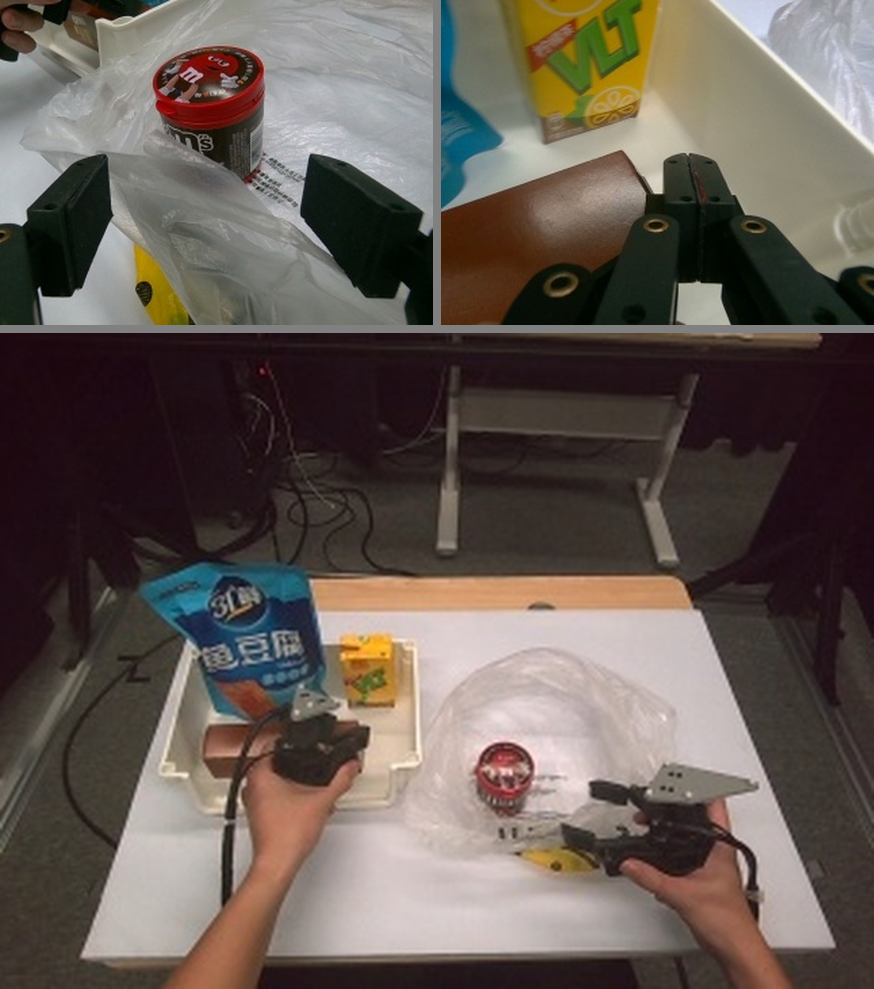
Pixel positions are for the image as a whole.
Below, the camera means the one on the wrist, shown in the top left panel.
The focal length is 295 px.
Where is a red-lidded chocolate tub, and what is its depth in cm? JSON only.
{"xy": [208, 102], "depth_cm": 15.0}
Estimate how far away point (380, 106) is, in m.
0.227
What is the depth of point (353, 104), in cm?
23.4
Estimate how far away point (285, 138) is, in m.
0.222
